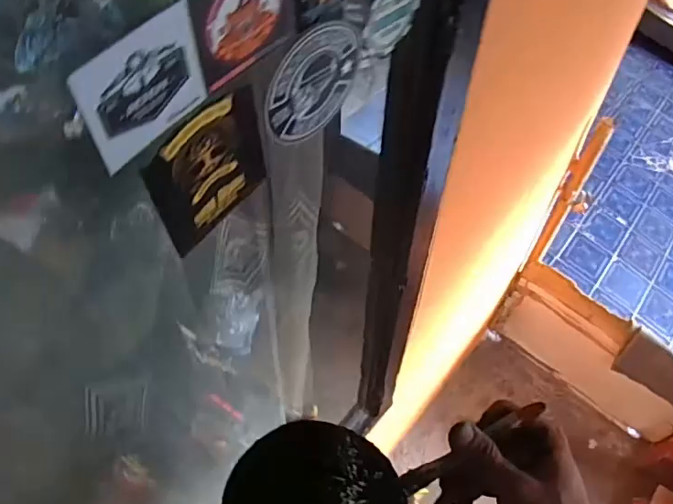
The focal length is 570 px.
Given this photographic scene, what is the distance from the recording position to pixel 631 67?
2.94 m

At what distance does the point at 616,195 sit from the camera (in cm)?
227.2

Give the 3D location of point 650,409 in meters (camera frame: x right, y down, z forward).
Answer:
(1.014, 0.476, 1.570)

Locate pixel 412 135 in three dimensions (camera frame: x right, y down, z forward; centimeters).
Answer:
(6.2, -10.0, 47.1)

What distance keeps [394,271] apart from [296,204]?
0.18 meters

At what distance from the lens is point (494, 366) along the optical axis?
1.90 m

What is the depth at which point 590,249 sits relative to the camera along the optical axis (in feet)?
6.91

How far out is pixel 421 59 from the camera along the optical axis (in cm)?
40.7

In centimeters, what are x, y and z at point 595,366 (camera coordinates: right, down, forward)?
(83.8, 34.8, 166.6)

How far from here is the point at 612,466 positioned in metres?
1.69

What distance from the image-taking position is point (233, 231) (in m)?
0.51

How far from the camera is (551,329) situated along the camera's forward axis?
1.71 m

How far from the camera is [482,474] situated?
0.34 m
